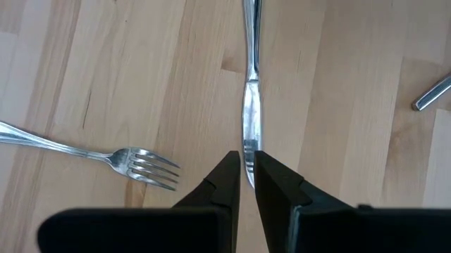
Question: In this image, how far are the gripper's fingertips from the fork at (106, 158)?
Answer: 15.4 cm

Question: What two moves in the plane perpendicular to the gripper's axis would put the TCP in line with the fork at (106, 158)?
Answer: left by 11.9 cm and down by 4.5 cm

